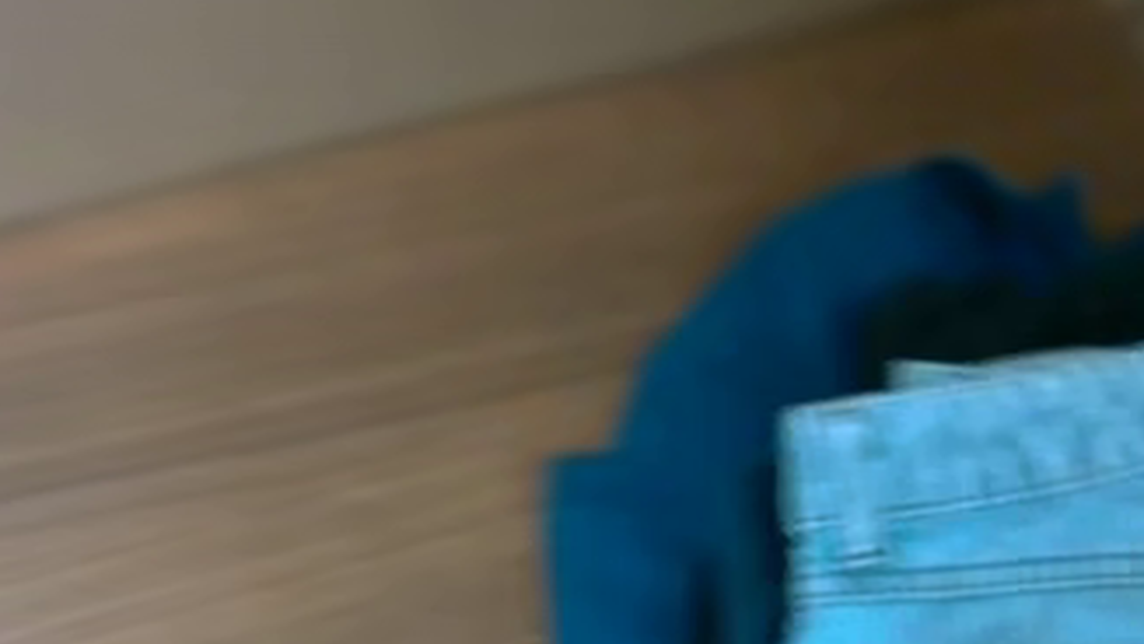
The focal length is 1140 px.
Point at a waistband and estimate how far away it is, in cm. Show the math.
Position in the image: (1075, 414)
Edge pixels: (1057, 355), (1079, 483)
Apparent size = √((1079 - 1057)² + (483 - 355)²) = 130 px
True size ≈ 4.2 cm
Distance from the camera = focal length · true size / apparent size = 1140 · 4.2 / 130 = 36.8 cm
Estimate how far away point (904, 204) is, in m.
0.44
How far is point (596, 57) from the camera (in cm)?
47.5
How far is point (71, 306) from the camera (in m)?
0.42
